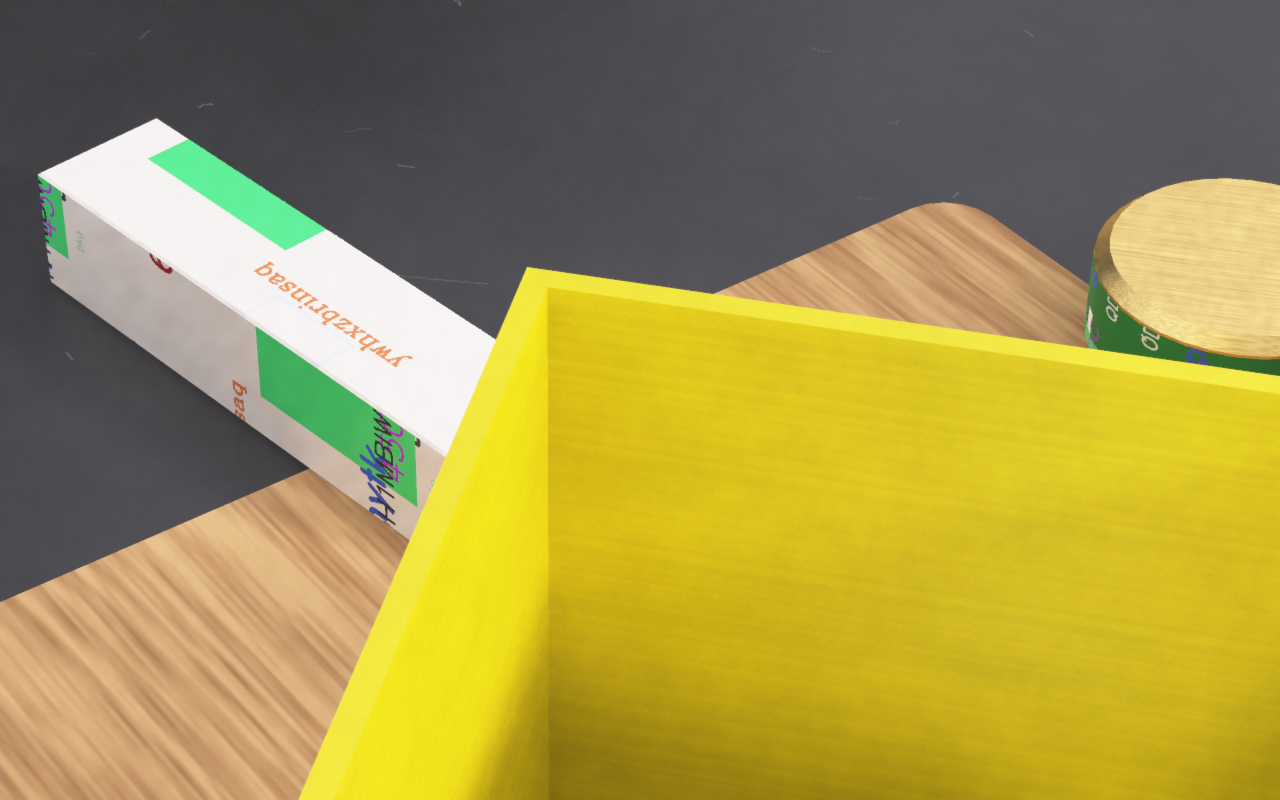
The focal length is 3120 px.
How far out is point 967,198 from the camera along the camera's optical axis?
3.191 ft

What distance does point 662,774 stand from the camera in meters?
0.72

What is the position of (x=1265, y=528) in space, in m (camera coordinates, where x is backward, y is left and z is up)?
(-0.643, -0.129, -0.026)

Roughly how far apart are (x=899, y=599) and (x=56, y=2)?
48.9 cm

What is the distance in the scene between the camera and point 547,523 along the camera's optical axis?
0.69m

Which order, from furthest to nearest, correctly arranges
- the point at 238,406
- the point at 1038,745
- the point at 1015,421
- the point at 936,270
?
the point at 936,270 > the point at 238,406 > the point at 1038,745 > the point at 1015,421

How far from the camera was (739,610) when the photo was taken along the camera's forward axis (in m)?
0.69

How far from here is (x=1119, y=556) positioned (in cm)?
65.6

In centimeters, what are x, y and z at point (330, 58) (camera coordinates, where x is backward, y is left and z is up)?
(-103.0, 10.2, 11.3)

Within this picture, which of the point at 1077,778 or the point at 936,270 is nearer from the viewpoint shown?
the point at 1077,778

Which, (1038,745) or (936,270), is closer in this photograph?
(1038,745)

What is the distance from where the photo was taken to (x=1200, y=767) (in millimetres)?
687

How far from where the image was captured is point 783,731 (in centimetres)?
70.8

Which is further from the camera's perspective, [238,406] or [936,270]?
[936,270]

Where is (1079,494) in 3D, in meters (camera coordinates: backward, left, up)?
(-0.648, -0.091, -0.020)

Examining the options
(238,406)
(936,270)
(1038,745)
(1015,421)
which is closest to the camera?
(1015,421)

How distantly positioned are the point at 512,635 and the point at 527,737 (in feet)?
0.14

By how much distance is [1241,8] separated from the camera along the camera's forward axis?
3.492ft

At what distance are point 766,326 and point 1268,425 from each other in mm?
103

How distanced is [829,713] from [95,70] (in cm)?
42.8

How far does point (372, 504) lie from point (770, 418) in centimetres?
21.8

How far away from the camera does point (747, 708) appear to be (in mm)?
706

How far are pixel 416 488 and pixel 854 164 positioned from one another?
227 mm
